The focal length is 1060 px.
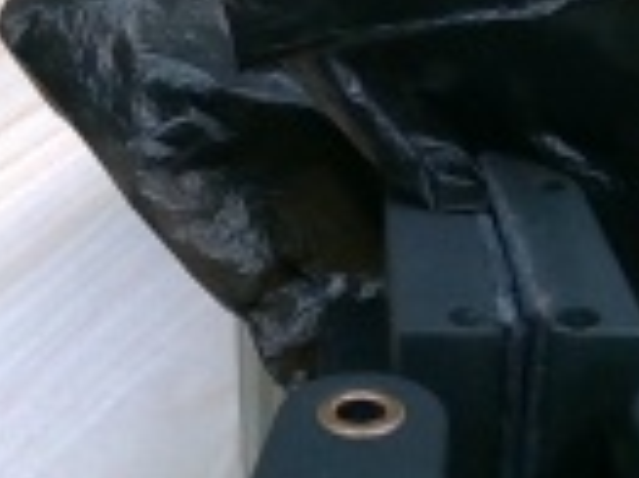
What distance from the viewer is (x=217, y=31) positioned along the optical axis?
123mm

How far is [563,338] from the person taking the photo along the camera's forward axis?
0.079 m

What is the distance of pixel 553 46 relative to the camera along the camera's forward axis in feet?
0.311

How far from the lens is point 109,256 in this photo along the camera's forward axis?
13.77 inches

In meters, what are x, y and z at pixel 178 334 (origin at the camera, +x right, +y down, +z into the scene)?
(-0.043, 0.029, 0.332)

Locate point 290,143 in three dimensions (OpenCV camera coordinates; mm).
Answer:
(-3, -11, 119)

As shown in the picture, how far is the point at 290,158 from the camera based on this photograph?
0.396 ft

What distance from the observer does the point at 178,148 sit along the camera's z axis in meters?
0.126

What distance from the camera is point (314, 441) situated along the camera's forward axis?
7.0cm

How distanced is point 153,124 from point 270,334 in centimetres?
2.9

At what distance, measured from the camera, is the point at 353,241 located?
0.120 meters

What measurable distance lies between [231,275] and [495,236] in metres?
0.044

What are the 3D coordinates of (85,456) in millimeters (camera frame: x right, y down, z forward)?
(-64, 60, 300)

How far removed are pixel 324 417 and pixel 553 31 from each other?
0.140 ft

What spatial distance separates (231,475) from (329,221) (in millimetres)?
194

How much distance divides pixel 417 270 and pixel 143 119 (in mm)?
52

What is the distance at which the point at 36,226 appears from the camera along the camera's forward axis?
0.355 metres
